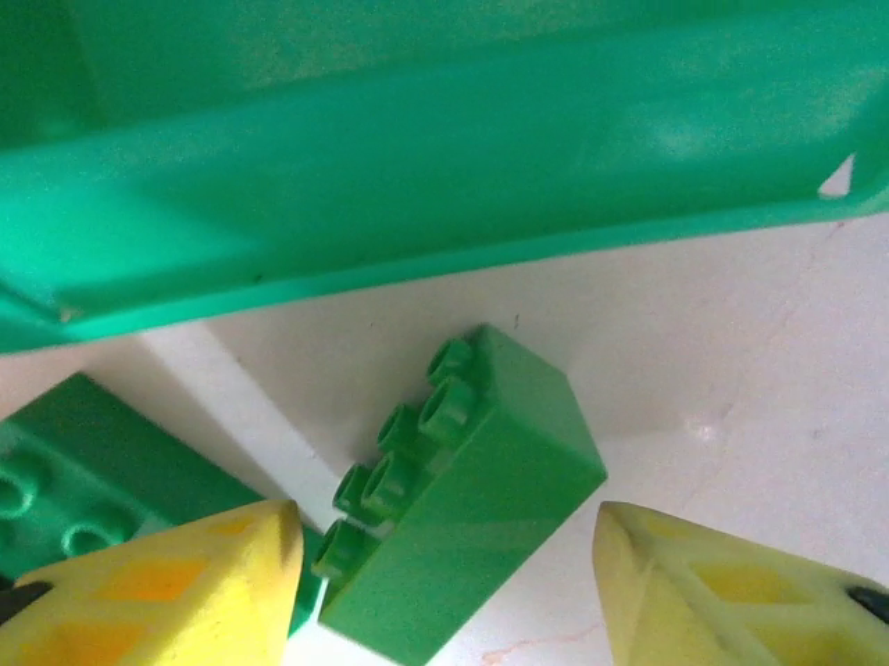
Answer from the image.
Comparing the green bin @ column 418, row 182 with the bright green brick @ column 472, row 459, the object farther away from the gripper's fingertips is the green bin.
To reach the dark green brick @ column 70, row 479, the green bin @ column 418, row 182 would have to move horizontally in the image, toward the left.
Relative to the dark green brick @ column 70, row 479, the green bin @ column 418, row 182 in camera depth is closer.
